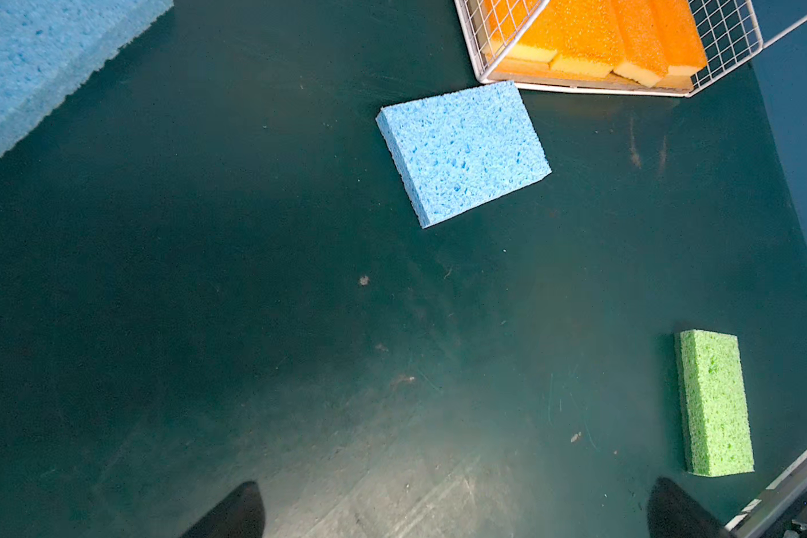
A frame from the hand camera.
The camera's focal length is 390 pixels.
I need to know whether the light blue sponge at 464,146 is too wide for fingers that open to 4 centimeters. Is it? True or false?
true
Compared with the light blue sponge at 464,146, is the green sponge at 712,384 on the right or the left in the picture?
right
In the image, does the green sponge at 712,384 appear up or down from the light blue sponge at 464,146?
down
